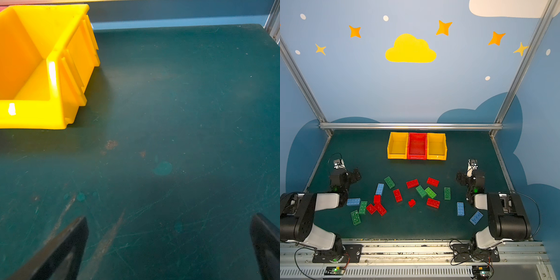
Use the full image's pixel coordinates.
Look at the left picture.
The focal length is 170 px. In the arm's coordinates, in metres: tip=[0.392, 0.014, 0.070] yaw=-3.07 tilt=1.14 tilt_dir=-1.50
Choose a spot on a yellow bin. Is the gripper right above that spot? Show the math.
Yellow bin: pixel (10, 63)
Where the gripper would land: (161, 241)
Offset right in the picture ≈ -0.206 m
Offset up in the picture ≈ 0.192 m
Picture right, in the arm's axes = (cos(yaw), sin(yaw)) = (cos(-3.07), sin(-3.07)) = (-0.997, -0.072)
Picture up, in the arm's axes = (-sin(yaw), cos(yaw)) = (0.072, -0.997)
Move = offset right × picture right + offset up × picture up = -0.206 × (-0.997, -0.072) + 0.192 × (0.072, -0.997) = (0.219, -0.177) m
New position = tip + move = (0.392, 0.014) + (0.219, -0.177) = (0.611, -0.163) m
Distance to move = √(0.219² + (-0.177)²) = 0.282 m
Lined up (within 0.02 m)? 0.282 ≥ 0.02, so no
